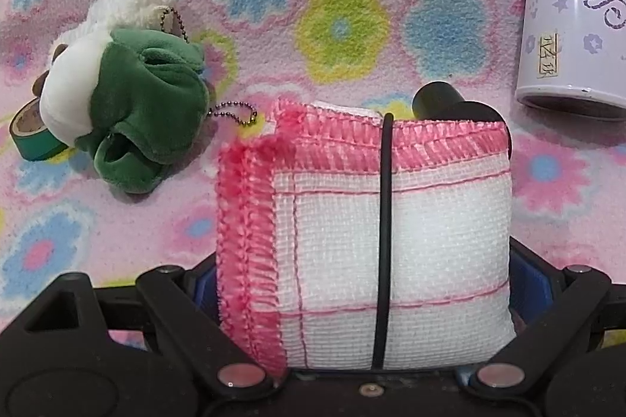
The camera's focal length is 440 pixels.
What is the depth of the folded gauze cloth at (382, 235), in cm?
10.2
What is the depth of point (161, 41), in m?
0.190
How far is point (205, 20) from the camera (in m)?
0.241
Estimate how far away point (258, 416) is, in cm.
4.8
